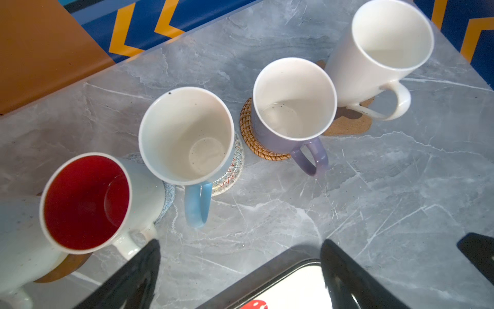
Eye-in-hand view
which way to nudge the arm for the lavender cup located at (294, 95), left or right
Right

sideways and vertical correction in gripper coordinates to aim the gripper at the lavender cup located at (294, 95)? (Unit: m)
Right 0.074m; up 0.046m

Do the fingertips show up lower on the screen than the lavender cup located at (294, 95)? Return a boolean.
True

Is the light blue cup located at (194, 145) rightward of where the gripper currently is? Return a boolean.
False

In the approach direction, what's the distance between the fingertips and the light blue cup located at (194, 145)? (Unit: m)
0.173m

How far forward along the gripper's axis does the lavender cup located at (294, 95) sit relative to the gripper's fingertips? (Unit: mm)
176mm

